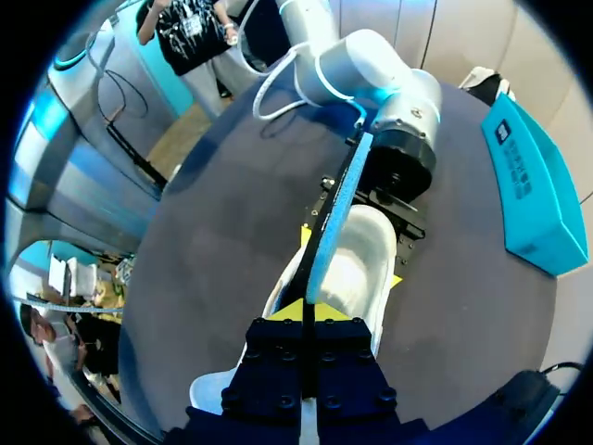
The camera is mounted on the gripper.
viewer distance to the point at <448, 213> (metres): 0.247
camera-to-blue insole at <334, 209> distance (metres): 0.111
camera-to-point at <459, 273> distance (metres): 0.215
